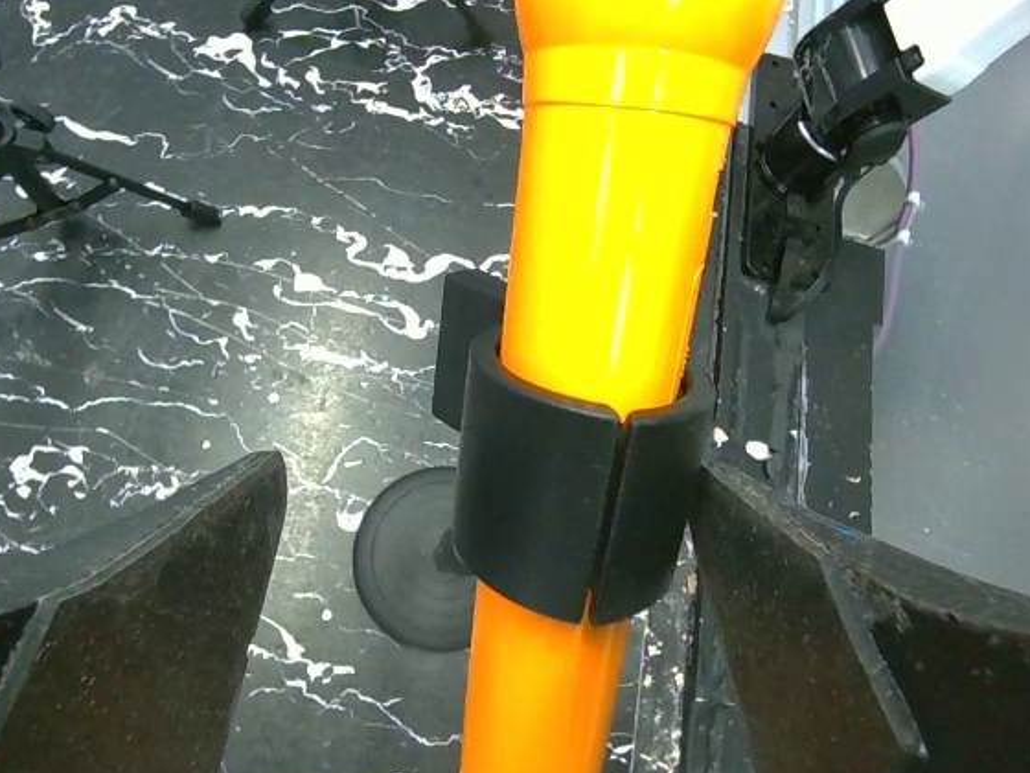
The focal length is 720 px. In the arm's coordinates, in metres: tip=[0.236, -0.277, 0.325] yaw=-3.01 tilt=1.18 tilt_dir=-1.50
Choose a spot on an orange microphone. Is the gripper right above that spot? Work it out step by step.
Orange microphone: pixel (644, 30)
Spot straight below the gripper: (485, 473)
Gap right in the image ≈ 0.012 m
Gap up in the image ≈ 0.050 m
Image right, in the arm's axes = (cos(yaw), sin(yaw)) = (cos(-3.01), sin(-3.01)) = (-0.991, -0.131)
Image up, in the arm's axes = (-sin(yaw), cos(yaw)) = (0.131, -0.991)
Move = gap right · image right + gap up · image up = 0.012 · (-0.991, -0.131) + 0.050 · (0.131, -0.991) = (-0.005, -0.051) m
Goal = tip + move = (0.236, -0.277) + (-0.005, -0.051) = (0.231, -0.328) m
Distance to move = √((-0.005)² + (-0.051)²) = 0.051 m
Lined up (within 0.02 m)? 0.051 ≥ 0.02, so no
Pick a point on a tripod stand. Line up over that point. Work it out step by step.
Tripod stand: pixel (6, 138)
Spot straight below the gripper: (485, 473)
Gap right in the image ≈ -0.222 m
Gap up in the image ≈ 0.201 m
Image right, in the arm's axes = (cos(yaw), sin(yaw)) = (cos(-3.01), sin(-3.01)) = (-0.991, -0.131)
Image up, in the arm's axes = (-sin(yaw), cos(yaw)) = (0.131, -0.991)
Move = gap right · image right + gap up · image up = -0.222 · (-0.991, -0.131) + 0.201 · (0.131, -0.991) = (0.246, -0.170) m
Goal = tip + move = (0.236, -0.277) + (0.246, -0.170) = (0.482, -0.447) m
Distance to move = √(0.246² + (-0.170)²) = 0.299 m
Lined up before the move (within 0.02 m)? 0.299 ≥ 0.02, so no
